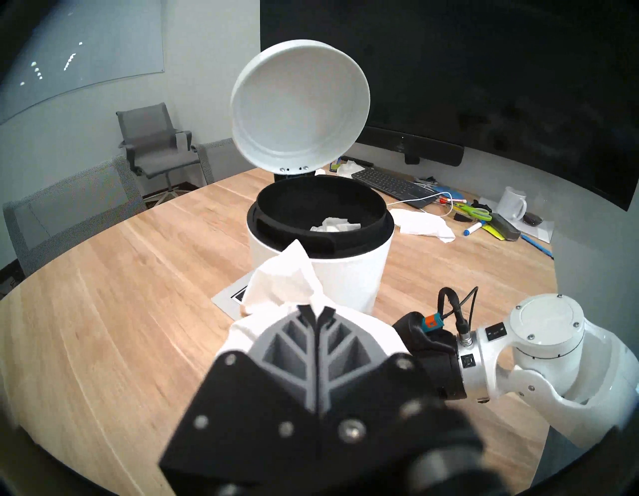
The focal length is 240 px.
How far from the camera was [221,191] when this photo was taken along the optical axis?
0.872m

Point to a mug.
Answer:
(511, 206)

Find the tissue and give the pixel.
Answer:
(279, 280)

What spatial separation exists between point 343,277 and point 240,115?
224 mm

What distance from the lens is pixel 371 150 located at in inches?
46.45

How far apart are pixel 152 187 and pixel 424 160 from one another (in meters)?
2.465

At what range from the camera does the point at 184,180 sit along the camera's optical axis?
2507mm

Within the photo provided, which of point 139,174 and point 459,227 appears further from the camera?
point 139,174

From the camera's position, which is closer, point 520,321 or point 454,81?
point 520,321

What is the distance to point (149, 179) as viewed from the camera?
7.208 ft

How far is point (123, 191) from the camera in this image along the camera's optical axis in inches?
27.97

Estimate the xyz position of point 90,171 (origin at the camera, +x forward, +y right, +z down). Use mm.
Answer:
(623, -701, -231)

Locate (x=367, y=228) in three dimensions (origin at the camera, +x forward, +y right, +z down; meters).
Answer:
(0.227, 0.047, -0.016)

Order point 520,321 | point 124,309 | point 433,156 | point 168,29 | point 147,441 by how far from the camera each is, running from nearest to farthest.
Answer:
point 520,321 → point 147,441 → point 124,309 → point 433,156 → point 168,29

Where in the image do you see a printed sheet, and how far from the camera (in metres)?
[234,295], 0.475 metres

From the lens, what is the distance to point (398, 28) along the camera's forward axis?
28.61 inches

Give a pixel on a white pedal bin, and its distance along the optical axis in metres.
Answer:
[345,278], 0.234 metres

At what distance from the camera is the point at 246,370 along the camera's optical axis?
2.83 inches

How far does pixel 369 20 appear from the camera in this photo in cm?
76.5

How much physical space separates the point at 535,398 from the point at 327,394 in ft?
0.818

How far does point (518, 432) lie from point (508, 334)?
8.99 inches
